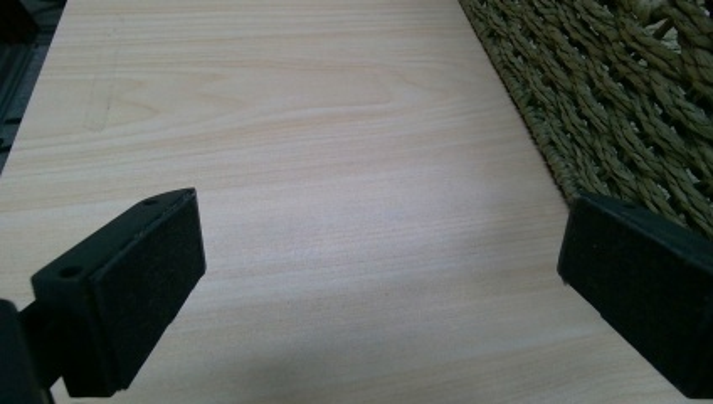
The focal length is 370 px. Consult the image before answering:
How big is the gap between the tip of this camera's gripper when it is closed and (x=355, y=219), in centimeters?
4.3

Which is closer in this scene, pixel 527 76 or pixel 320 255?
pixel 320 255

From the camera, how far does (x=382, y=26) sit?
22.3 cm

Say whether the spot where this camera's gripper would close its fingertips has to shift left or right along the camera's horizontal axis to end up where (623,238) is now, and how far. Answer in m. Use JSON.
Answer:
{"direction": "right", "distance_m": 0.046}

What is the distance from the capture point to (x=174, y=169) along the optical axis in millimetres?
159

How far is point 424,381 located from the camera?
0.403ft

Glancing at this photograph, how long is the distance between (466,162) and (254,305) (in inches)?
4.44

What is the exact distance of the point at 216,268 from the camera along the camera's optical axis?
13.8 cm

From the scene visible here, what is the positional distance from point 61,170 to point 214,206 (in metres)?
0.069

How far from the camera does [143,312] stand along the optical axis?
65 mm

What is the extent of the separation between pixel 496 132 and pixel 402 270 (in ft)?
0.298

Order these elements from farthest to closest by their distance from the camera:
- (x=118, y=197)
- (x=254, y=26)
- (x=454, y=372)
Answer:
(x=254, y=26) → (x=118, y=197) → (x=454, y=372)

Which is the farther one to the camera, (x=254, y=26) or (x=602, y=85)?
(x=254, y=26)

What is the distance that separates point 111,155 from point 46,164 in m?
0.026

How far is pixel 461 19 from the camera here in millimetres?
232

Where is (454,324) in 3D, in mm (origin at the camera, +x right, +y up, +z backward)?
(36, -44, -133)

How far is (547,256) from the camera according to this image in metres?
0.150

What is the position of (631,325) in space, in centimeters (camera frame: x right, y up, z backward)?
(5.7, -2.6, -7.5)

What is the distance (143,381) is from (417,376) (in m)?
0.090

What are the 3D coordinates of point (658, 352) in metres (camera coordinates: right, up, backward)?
(0.058, -0.029, -0.070)

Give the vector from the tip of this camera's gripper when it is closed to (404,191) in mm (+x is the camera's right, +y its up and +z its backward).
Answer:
(11, 7, -50)

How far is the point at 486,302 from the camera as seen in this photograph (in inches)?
5.45

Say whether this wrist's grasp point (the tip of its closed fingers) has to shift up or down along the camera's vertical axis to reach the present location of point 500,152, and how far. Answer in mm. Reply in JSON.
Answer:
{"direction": "up", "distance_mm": 26}

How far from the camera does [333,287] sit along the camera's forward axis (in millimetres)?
137

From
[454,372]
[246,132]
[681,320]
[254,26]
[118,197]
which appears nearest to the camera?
[681,320]

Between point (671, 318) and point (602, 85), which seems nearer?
point (671, 318)
